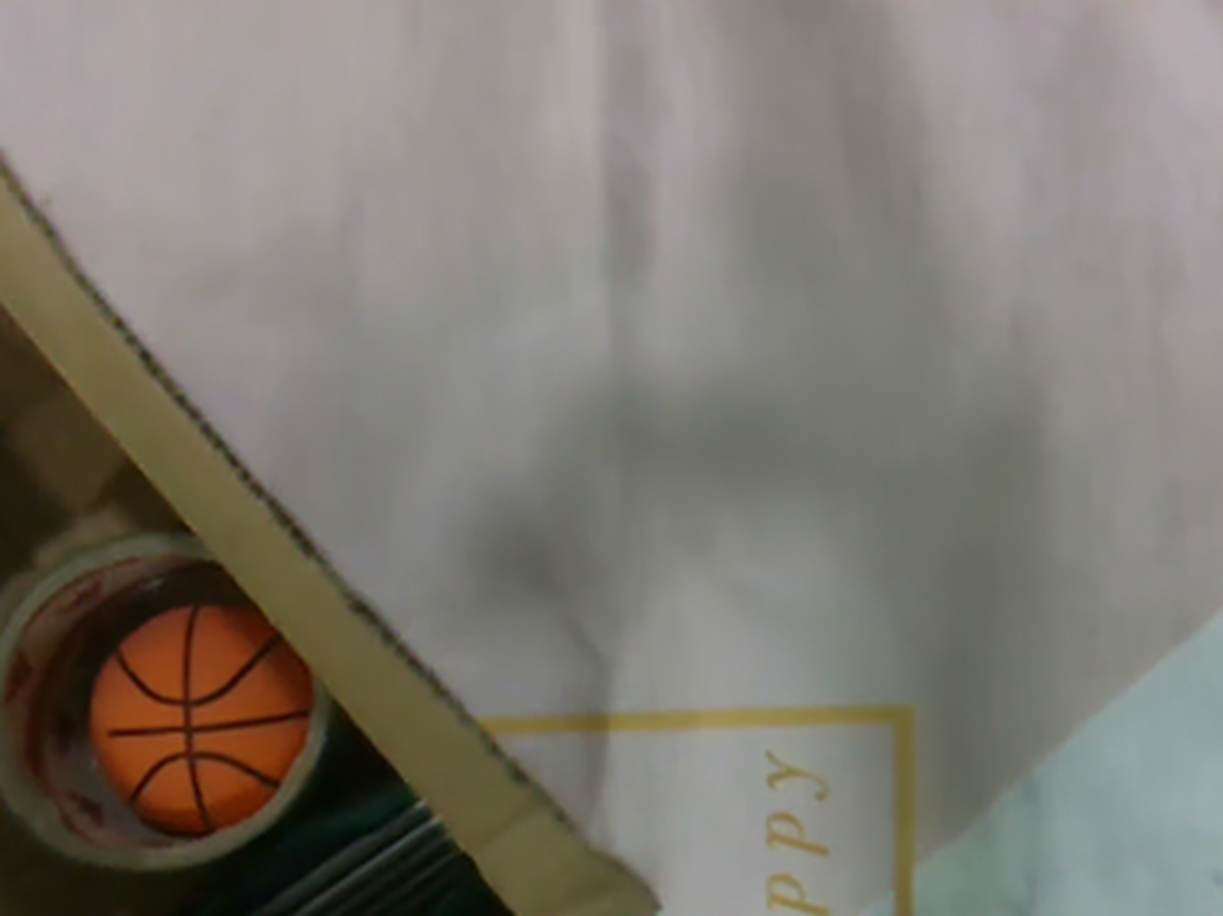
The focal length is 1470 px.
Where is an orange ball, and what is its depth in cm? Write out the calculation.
Location: (203, 699)
Edges: (125, 640), (275, 790)
Size in pixels = sqrt((275 - 125)^2 + (790 - 640)^2) = 212 px
Physical size: about 5.3 cm
Distance from the camera = focal length * physical size / size in pixels = 1470 * 5.3 / 212 = 36.8 cm
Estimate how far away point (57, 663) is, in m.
0.374
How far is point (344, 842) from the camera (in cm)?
36.2
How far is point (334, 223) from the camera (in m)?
0.429
